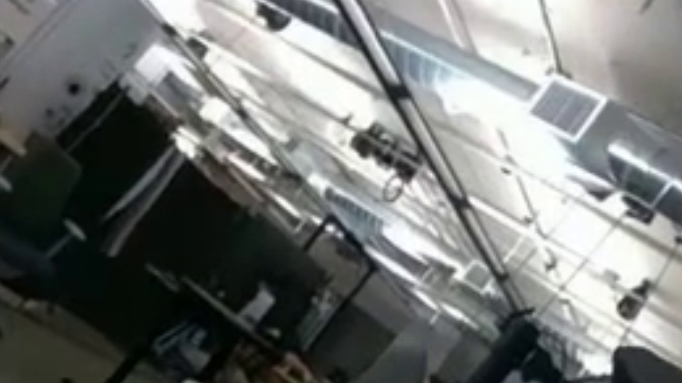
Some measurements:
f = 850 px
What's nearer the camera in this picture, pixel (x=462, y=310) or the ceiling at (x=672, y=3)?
ceiling at (x=672, y=3)
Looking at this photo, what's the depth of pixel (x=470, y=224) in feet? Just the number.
18.1
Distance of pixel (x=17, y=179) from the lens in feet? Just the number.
16.8
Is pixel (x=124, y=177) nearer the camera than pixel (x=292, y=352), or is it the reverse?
pixel (x=292, y=352)
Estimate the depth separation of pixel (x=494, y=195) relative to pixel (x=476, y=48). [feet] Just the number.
2.8
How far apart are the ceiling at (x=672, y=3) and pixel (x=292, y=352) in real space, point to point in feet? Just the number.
9.2
